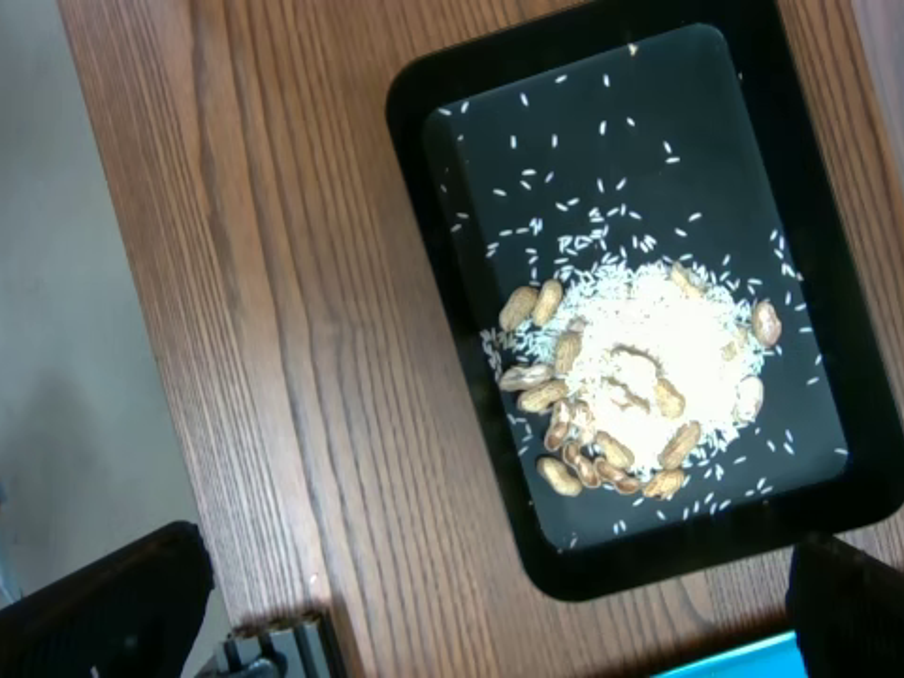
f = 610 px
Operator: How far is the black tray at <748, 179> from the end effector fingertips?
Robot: About 0.282 m.
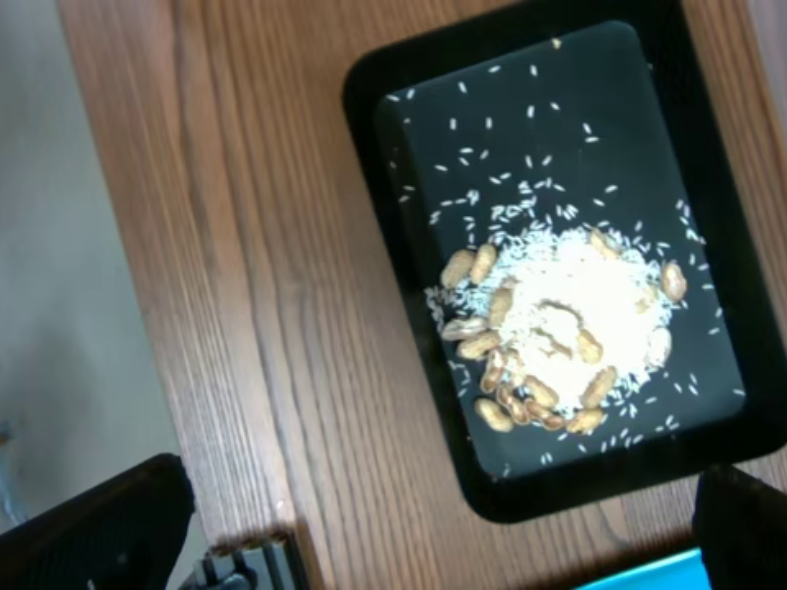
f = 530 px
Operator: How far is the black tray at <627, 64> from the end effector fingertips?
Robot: About 0.302 m.
